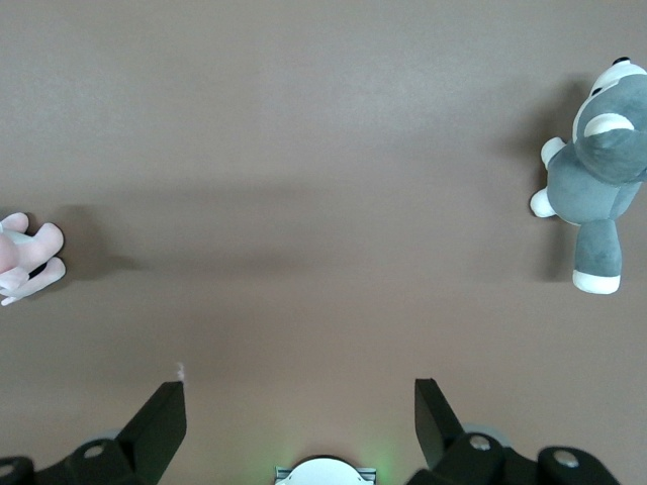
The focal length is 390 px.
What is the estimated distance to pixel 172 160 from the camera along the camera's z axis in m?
0.567

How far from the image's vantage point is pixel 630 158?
1.336ft

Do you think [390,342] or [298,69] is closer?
[298,69]

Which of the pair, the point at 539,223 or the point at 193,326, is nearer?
the point at 539,223

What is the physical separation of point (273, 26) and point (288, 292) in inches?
14.93

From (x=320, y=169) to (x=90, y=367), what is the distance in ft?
1.701

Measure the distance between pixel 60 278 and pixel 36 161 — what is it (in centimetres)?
18.3

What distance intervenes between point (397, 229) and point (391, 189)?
61 millimetres

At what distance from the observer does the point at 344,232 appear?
589mm

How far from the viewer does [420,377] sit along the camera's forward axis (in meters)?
0.651

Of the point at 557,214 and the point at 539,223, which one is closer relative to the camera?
the point at 557,214

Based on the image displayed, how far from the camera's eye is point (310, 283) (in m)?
0.612

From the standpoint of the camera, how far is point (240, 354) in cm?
64.9

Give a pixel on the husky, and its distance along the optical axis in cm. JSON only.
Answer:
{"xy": [594, 162], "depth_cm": 43.3}

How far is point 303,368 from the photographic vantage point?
2.140ft

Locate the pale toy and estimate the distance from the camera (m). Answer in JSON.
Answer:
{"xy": [25, 255], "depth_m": 0.539}

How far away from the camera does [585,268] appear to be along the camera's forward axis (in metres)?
0.496

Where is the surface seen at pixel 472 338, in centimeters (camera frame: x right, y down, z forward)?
(23.7, 15.3, 63.0)

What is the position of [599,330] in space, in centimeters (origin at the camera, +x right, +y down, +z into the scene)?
(43.8, 13.9, 61.9)
